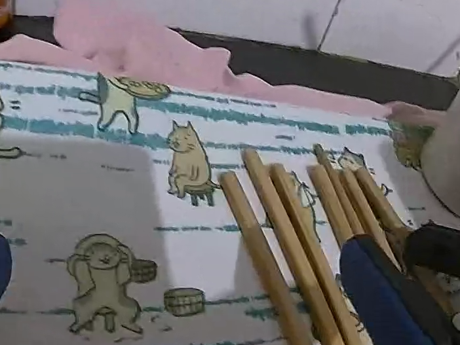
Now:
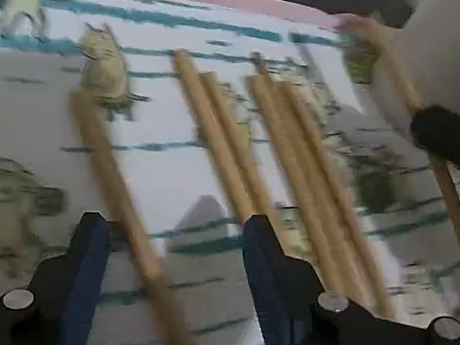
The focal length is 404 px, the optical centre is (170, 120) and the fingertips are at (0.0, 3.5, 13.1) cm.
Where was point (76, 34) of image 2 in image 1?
[165, 130]
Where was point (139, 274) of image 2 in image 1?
[217, 332]
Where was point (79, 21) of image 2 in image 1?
[167, 119]
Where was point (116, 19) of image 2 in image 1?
[198, 117]
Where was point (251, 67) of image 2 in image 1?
[313, 158]
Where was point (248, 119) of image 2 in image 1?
[311, 203]
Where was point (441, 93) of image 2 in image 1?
out of view
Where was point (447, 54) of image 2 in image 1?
out of view
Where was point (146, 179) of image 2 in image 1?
[224, 254]
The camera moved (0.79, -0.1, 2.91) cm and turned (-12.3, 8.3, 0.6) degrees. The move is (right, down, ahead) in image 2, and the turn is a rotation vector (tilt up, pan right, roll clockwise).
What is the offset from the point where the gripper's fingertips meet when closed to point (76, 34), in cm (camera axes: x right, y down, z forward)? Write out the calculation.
Same point in image 1: (165, 130)
Lens distortion: small
Corrected for the turn = (165, 130) rotated by (12.3, -8.3, -0.6) degrees = (105, 42)
Parallax in x = 105 - 76 = 29 px
Pixels from centre = 105 - 170 = -65 px
Depth = (focal length * move right - pixels from centre * move ahead) / parallax = (404 * 0.79 - (-65) * 2.91) / 29 = (319.16 - (-189.15)) / 29 = 508.31 / 29 = 17.5 cm
Right of the camera ~ -4.2 cm
Down from the camera ~ -3.9 cm
From the fingertips = (right, down, depth) - fingertips = (-4.2, -3.9, 17.5) - (0.0, 3.5, 13.1) = (-4.2, -7.4, 4.4) cm
Is that point where the fingertips would close? no
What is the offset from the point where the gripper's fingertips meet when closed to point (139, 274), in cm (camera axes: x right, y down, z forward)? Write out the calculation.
Same point in image 1: (217, 332)
Lens distortion: too large to triangulate
Estimated depth ~ 12.9 cm
Right of the camera ~ -1.1 cm
Down from the camera ~ 5.2 cm
From the fingertips = (right, down, depth) - fingertips = (-1.1, 5.2, 12.9) - (0.0, 3.5, 13.1) = (-1.1, 1.7, -0.2) cm
Is that point where the fingertips would close? maybe
